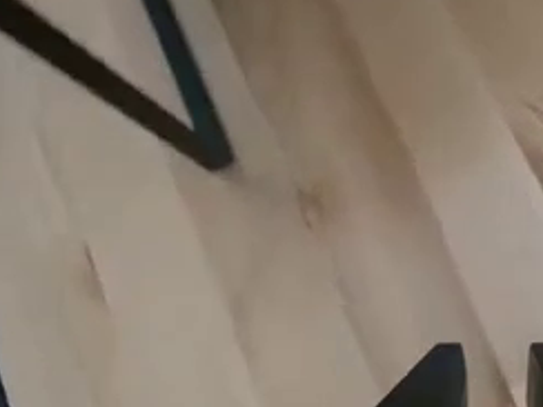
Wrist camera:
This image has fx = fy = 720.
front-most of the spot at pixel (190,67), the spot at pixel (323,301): the spot at pixel (323,301)
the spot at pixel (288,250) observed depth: 308 mm
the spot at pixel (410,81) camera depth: 306 mm
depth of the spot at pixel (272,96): 328 mm
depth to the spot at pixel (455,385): 85 mm
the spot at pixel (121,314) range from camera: 329 mm
